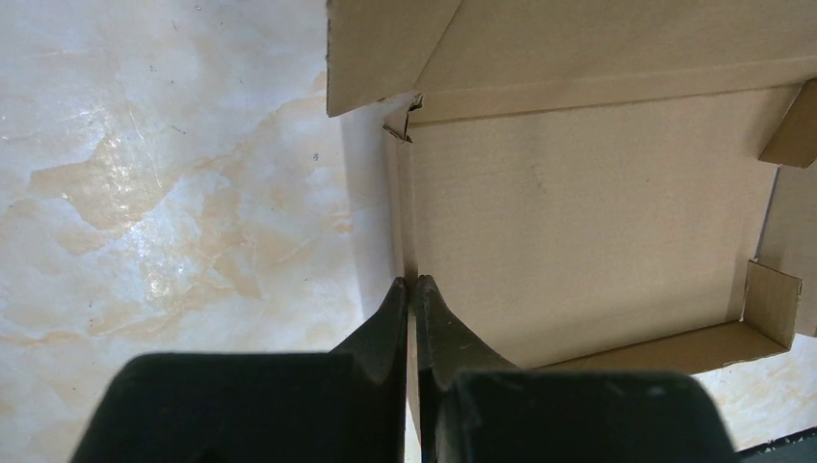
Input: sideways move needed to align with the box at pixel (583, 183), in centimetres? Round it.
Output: Around 7 centimetres to the right.
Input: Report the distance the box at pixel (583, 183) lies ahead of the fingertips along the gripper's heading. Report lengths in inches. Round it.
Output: About 2 inches along the axis.
